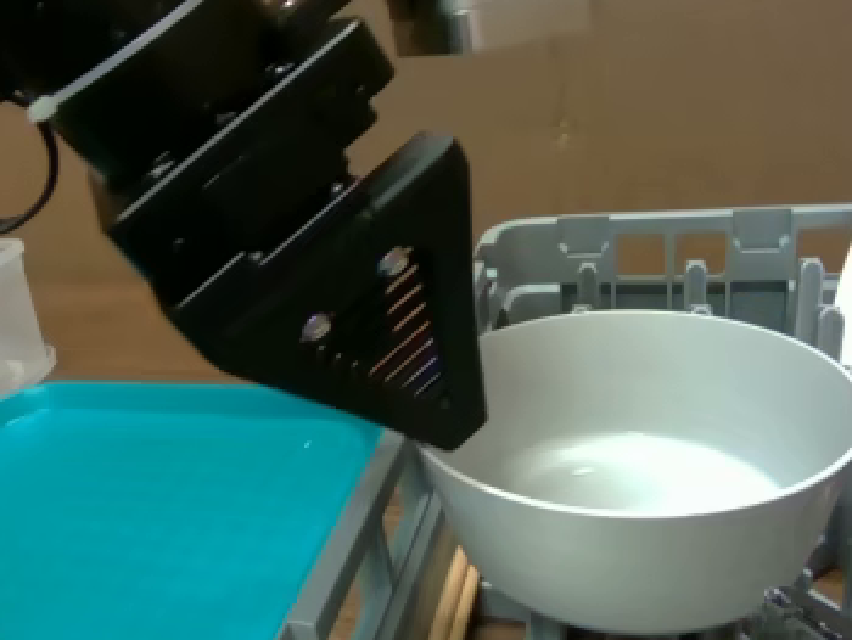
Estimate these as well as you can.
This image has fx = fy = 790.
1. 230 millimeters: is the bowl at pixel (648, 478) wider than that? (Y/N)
N
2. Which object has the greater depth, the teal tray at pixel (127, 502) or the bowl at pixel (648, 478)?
the teal tray
